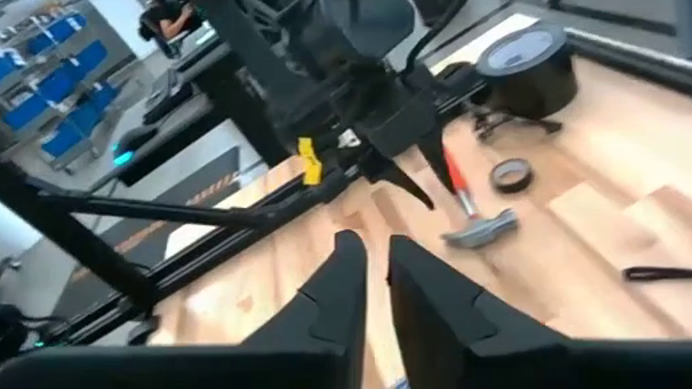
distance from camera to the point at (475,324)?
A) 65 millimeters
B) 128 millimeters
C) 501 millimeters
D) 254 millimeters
A
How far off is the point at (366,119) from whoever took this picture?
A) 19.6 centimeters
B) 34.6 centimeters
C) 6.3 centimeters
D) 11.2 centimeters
B
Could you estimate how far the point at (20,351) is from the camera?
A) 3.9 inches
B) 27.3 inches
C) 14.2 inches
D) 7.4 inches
B
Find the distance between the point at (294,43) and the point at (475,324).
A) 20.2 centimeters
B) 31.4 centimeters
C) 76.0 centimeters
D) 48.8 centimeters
B
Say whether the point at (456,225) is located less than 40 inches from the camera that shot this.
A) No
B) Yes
B
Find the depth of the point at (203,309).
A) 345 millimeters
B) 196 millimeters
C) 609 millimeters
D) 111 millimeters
C
